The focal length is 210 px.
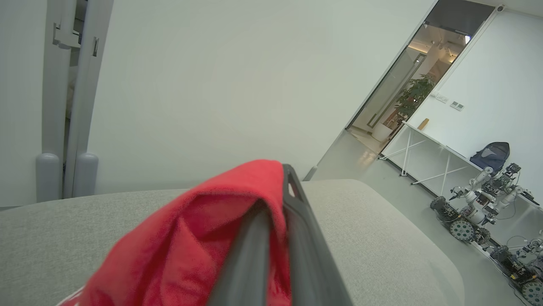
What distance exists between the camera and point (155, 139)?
544 mm

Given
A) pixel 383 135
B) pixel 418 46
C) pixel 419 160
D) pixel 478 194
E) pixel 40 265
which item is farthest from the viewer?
pixel 383 135

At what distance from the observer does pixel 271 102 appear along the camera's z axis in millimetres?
681

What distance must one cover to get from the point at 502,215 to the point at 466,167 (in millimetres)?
724

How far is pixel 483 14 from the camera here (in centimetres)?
258.3

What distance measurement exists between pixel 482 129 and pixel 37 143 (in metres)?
4.076

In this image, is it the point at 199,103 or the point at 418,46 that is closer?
the point at 199,103

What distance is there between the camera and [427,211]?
2.593 meters

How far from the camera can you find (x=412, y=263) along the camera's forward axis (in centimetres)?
51.5

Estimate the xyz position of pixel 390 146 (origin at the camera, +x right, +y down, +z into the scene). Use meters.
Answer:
(2.067, -0.103, 3.607)

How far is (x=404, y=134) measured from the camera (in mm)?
3461

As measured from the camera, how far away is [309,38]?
603 millimetres

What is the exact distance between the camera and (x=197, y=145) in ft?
2.061

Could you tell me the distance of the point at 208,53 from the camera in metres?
0.483

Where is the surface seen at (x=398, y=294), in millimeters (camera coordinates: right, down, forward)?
(244, 274, 391)

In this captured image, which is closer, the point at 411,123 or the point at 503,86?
the point at 503,86

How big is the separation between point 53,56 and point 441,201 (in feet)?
11.473

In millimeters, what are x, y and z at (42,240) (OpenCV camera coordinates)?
(-245, 94, 210)

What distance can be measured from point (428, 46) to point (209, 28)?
177.87 inches

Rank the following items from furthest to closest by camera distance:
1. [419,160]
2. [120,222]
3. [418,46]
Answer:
1. [418,46]
2. [419,160]
3. [120,222]

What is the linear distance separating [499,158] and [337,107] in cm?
314.6

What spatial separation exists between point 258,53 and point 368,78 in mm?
569

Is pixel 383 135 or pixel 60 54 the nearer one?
pixel 60 54
